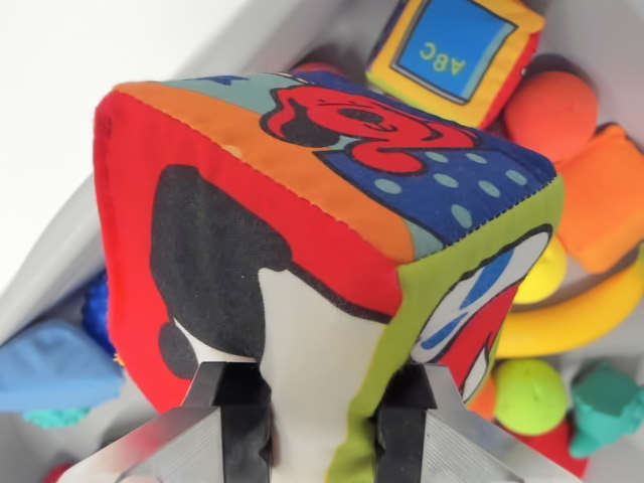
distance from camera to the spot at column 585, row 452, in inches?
About 16.9 inches from the camera.
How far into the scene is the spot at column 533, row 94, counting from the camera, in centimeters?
Depth: 33.1 centimeters.
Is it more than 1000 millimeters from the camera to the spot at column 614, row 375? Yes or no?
No
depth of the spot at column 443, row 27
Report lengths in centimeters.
29.5 centimeters.
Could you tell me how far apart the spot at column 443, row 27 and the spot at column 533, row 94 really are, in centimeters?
I get 8.1 centimeters.
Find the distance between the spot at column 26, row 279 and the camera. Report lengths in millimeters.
Around 317 millimeters.
